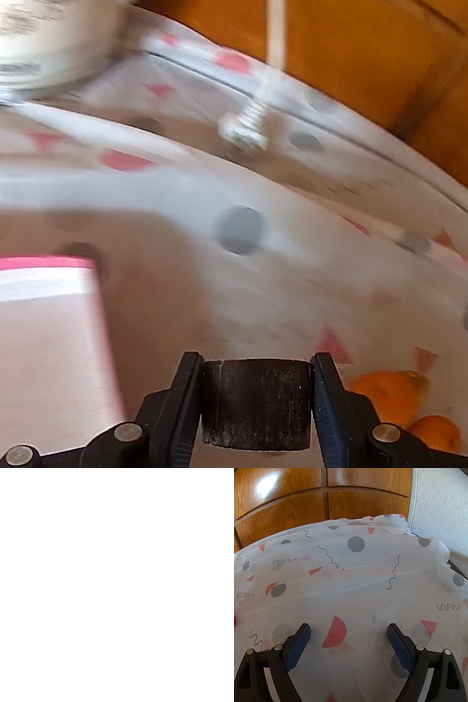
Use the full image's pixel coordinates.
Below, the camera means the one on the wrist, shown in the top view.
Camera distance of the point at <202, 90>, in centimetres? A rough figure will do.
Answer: 32 cm
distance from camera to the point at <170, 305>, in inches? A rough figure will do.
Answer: 8 in
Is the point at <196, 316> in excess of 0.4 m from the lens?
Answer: No
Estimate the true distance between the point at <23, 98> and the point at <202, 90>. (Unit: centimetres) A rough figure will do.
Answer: 16 cm
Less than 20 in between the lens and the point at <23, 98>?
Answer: Yes
